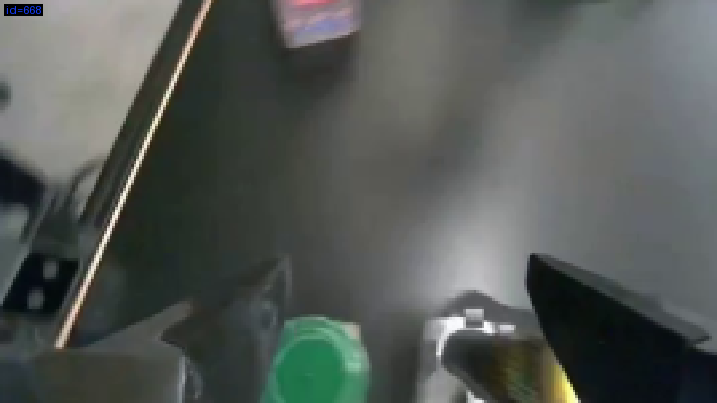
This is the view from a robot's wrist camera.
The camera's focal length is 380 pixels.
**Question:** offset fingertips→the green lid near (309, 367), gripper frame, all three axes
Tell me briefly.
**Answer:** I'd say 3.6cm left, 5.7cm down and 2.0cm forward.

